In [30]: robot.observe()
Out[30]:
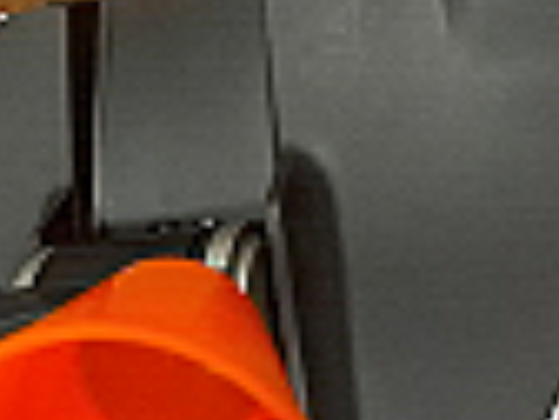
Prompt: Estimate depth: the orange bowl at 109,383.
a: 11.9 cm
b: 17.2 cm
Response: b: 17.2 cm

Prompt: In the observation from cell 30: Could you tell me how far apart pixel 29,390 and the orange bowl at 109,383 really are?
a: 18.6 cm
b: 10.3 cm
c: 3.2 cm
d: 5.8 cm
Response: c: 3.2 cm

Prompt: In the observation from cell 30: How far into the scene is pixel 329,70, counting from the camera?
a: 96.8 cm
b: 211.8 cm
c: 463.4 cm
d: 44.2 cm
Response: d: 44.2 cm

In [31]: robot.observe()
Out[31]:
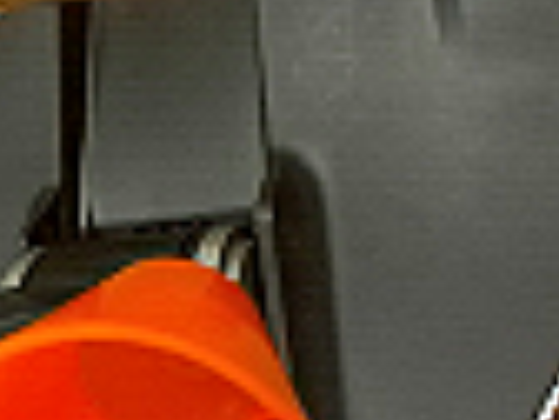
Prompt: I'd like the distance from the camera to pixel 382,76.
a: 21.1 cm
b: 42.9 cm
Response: b: 42.9 cm

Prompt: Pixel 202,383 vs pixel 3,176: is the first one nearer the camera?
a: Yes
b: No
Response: a: Yes

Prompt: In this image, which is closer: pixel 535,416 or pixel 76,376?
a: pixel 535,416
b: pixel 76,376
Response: b: pixel 76,376

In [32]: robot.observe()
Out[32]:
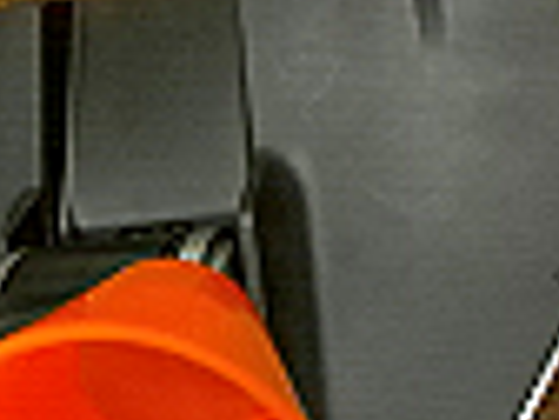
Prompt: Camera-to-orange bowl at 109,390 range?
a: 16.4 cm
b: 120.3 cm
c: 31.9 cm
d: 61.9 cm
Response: a: 16.4 cm

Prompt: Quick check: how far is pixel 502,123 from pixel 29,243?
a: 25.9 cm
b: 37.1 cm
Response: b: 37.1 cm

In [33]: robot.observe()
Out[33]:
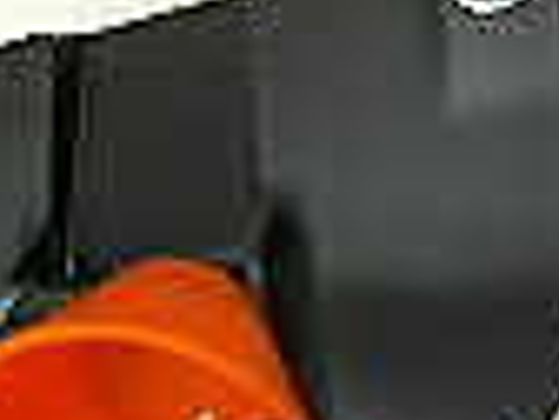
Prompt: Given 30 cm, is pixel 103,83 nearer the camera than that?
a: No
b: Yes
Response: a: No

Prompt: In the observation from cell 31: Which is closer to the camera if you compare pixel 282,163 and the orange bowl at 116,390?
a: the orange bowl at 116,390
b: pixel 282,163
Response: a: the orange bowl at 116,390

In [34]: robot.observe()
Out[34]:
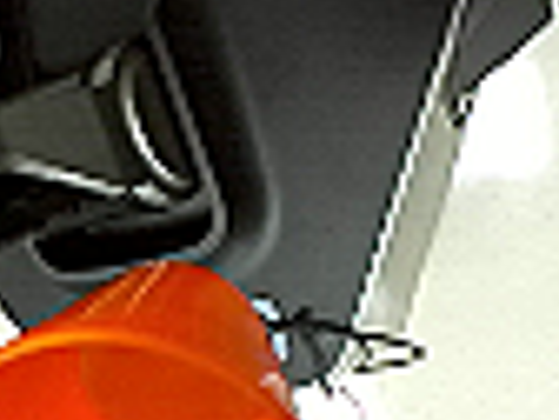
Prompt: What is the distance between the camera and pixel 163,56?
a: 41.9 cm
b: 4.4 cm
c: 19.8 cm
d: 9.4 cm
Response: a: 41.9 cm

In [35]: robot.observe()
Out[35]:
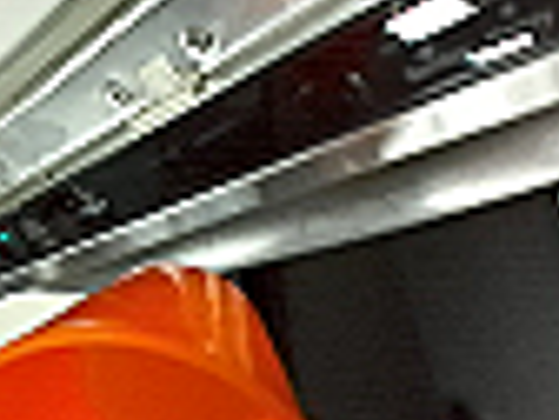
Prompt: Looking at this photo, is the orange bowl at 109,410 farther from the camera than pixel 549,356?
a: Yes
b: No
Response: b: No

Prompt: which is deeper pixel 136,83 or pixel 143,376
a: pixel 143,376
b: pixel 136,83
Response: b: pixel 136,83

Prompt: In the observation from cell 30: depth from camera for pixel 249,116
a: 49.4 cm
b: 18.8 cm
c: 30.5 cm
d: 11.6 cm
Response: a: 49.4 cm

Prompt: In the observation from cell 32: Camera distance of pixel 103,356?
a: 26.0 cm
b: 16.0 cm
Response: b: 16.0 cm

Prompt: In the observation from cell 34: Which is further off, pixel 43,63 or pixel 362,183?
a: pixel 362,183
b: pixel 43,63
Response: b: pixel 43,63

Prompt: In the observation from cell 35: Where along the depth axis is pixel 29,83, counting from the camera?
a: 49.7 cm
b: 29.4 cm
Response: b: 29.4 cm

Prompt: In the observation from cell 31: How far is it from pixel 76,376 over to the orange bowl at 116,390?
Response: 1.2 cm

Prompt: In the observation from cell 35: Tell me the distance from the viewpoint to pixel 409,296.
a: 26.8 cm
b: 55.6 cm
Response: b: 55.6 cm

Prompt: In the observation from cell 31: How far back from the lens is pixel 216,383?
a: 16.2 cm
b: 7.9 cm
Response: a: 16.2 cm

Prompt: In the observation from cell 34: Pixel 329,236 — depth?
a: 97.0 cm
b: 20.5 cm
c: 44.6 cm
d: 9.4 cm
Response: c: 44.6 cm

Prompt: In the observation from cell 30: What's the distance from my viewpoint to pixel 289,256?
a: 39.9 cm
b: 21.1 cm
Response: a: 39.9 cm

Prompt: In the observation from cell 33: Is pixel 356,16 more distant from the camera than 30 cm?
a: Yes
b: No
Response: a: Yes

